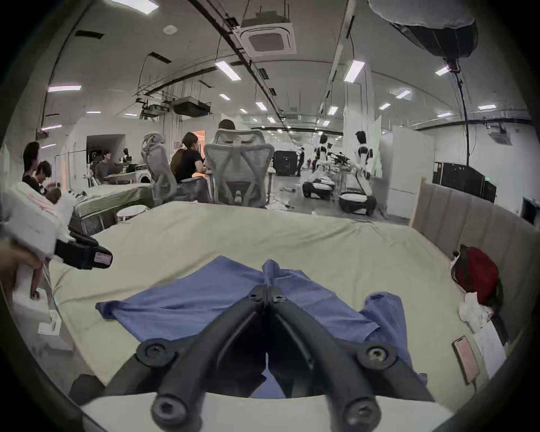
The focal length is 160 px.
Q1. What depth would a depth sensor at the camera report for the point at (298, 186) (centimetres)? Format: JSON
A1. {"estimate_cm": 451}

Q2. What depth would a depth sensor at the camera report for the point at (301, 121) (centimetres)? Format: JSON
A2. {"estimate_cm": 675}

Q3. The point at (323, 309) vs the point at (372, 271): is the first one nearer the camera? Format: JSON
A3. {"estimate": true}

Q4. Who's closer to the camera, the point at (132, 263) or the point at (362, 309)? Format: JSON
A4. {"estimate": "point at (362, 309)"}

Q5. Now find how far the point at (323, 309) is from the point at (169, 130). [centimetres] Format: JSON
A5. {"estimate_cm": 818}

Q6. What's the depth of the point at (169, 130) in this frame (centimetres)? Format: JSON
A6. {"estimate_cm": 562}

